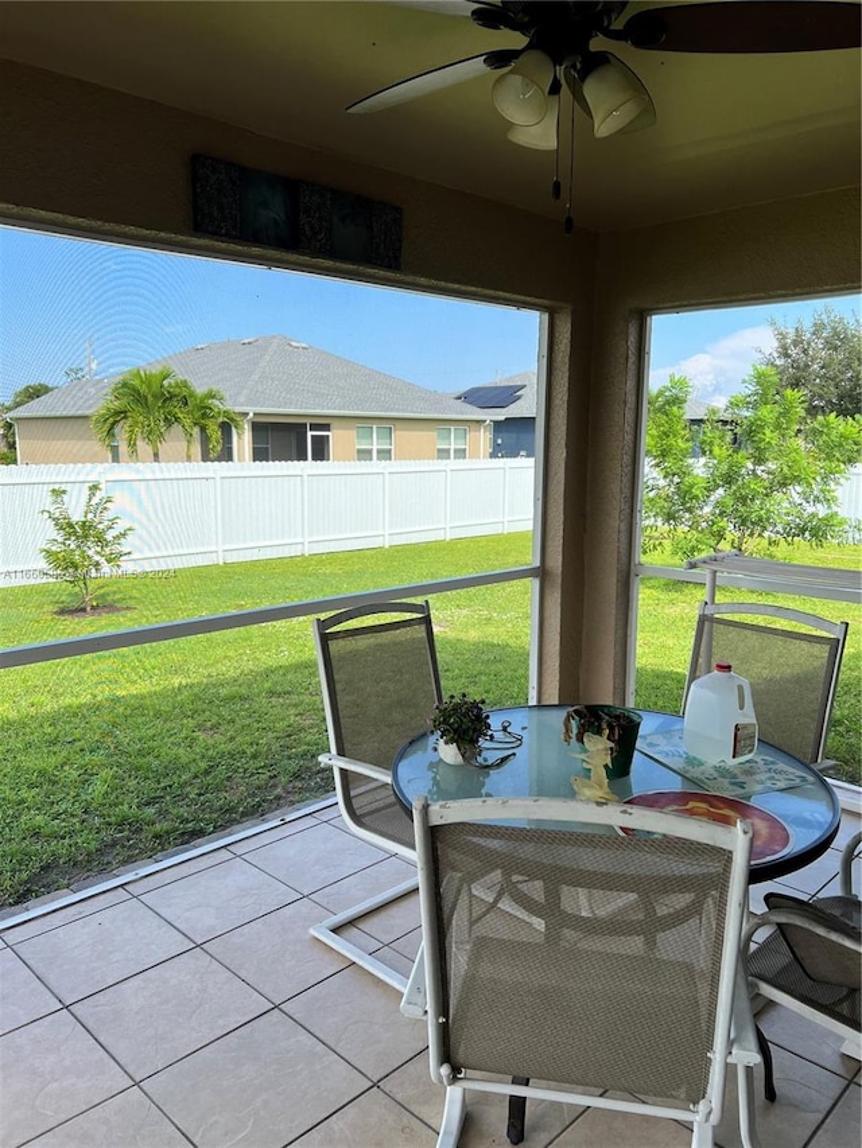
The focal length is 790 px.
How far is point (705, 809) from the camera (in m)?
1.76
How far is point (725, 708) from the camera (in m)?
2.05
